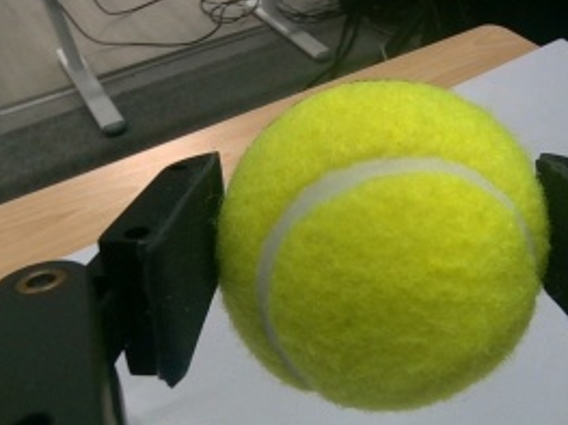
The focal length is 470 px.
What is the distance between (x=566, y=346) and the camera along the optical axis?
0.894ft

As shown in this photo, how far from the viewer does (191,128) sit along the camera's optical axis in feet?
5.250

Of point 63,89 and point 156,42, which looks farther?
point 156,42

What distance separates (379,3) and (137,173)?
1993mm

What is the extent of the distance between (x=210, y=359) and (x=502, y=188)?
9.15 inches

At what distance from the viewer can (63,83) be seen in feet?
5.881

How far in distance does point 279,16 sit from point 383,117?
7.078 feet

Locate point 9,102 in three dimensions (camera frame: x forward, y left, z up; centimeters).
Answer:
(170.7, 90.5, 36.6)

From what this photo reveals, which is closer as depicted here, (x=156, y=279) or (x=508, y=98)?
(x=156, y=279)

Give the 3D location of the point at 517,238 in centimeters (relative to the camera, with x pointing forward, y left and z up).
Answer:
(8.1, -4.3, -0.5)

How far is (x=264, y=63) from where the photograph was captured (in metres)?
1.880

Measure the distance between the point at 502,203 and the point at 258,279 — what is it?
4.7 centimetres

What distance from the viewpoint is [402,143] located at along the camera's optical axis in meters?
0.083

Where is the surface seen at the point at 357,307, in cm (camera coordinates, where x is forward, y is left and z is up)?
(7.9, -1.3, -1.6)

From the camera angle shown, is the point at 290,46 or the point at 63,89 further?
the point at 290,46

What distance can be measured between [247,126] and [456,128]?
400 mm

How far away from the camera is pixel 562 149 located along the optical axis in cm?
40.4

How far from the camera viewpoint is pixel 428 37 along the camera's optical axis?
5.264 ft

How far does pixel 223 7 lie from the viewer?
221.4 cm

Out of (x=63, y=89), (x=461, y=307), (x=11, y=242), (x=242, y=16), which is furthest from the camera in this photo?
(x=242, y=16)

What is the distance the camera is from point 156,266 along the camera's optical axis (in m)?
0.079

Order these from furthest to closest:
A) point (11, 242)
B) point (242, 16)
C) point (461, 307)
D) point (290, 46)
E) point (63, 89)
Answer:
point (242, 16) > point (290, 46) > point (63, 89) > point (11, 242) > point (461, 307)
